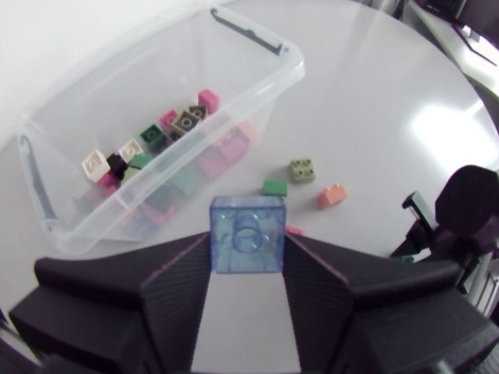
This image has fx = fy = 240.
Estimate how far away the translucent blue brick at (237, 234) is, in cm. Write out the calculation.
Physical size ≈ 2.9 cm
Opposite edges: (210, 234), (283, 234)
Size in the image = 283 - 210 = 73 px
Distance from the camera = focal length · physical size / size in the image = 240 · 2.9 / 73 = 9.5 cm
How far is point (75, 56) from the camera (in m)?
0.39
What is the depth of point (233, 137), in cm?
26.1
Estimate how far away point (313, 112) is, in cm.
40.1
